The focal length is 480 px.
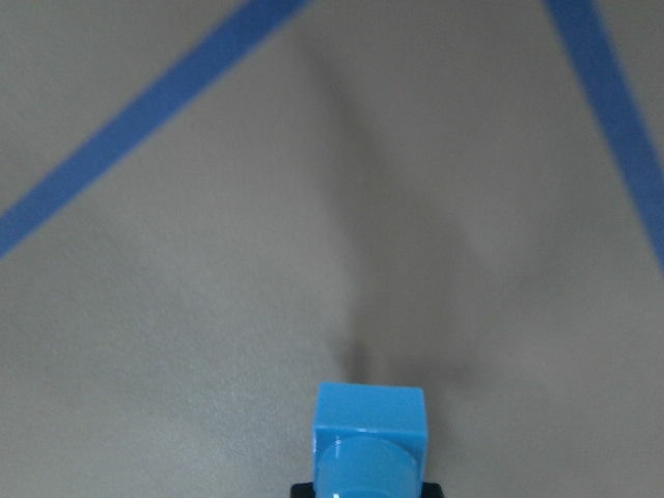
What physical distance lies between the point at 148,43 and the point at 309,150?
0.182 feet

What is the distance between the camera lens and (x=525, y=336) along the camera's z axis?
6.43 inches

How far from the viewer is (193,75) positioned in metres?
0.142

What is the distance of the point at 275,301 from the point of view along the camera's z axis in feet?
0.544

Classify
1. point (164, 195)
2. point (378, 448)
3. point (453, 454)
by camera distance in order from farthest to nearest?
point (453, 454) → point (164, 195) → point (378, 448)

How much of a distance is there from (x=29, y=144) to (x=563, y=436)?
0.689 feet

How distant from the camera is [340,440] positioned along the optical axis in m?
0.132

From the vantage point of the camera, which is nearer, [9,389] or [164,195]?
[164,195]

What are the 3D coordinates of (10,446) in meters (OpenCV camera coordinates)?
(-0.138, 0.084, 0.205)

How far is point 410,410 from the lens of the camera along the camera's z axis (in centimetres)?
13.6

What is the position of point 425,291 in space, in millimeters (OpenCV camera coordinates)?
(31, 13, 159)

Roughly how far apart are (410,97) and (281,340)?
0.092 m

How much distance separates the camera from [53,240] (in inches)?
6.51

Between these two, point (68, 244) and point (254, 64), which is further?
point (68, 244)

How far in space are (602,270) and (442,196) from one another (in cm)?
5.7

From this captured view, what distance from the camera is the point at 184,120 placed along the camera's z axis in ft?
0.480

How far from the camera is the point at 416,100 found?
139 millimetres

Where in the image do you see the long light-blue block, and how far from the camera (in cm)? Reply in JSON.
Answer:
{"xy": [369, 436], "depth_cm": 13.1}
